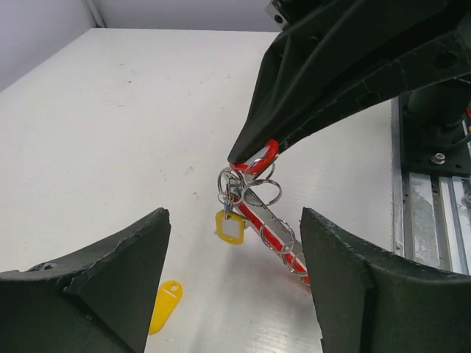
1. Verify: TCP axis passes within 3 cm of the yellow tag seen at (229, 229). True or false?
False.
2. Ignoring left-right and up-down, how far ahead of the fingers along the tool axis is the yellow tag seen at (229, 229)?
1.6 cm.
